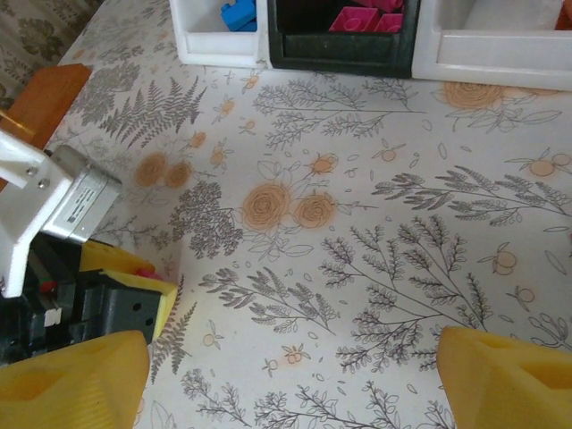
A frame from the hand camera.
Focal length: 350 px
Which way, right or left, must a person slide the pink lego at (352, 18) in this image to put it in line with the gripper?
[A] left
[B] right
[A] left
Tell me: which way should the gripper move sideways to line up with the black plastic bin at (302, 45), left or right?
[A] left
[B] right
[B] right
Along the camera's axes, how far is it from the pink lego at (352, 18) to the white plastic bin at (497, 42) in each of left/right, up/down and forward/back?
[A] 7 cm right, 6 cm down, 9 cm back
[B] 7 cm right, 6 cm up, 9 cm back
[C] 7 cm left, 6 cm down, 9 cm back
[D] 7 cm left, 6 cm up, 9 cm back
[A] 7 cm right, 6 cm down, 9 cm back
Looking at this image, if the gripper moves 9.4 cm forward, will the fingertips stop short of the black plastic bin at (302, 45)?
[A] No
[B] Yes
[B] Yes
